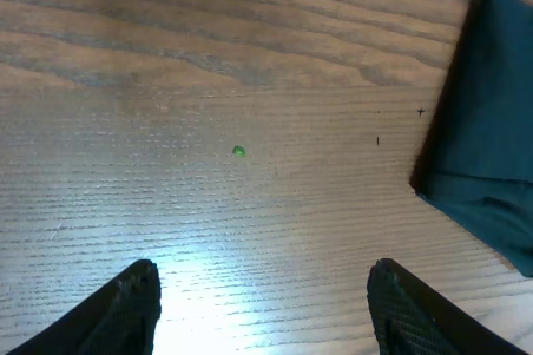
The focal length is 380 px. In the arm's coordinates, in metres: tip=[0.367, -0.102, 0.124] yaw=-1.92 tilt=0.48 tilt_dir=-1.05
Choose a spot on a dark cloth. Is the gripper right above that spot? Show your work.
Dark cloth: pixel (531, 171)
Spot straight below the gripper: (191, 179)
Offset right in the image ≈ 0.248 m
Offset up in the image ≈ -0.003 m
Image right, in the arm's axes = (cos(yaw), sin(yaw)) = (cos(-1.92), sin(-1.92)) = (-0.342, -0.940)
Image up, in the arm's axes = (-sin(yaw), cos(yaw)) = (0.940, -0.342)
Move = offset right × image right + offset up × image up = 0.248 × (-0.342, -0.940) + (-0.003) × (0.940, -0.342) = (-0.088, -0.232) m
Target = tip + move = (0.367, -0.102) + (-0.088, -0.232) = (0.279, -0.334) m
Distance to move = √((-0.088)² + (-0.232)²) = 0.248 m
Lined up (within 0.02 m)? 0.248 ≥ 0.02, so no
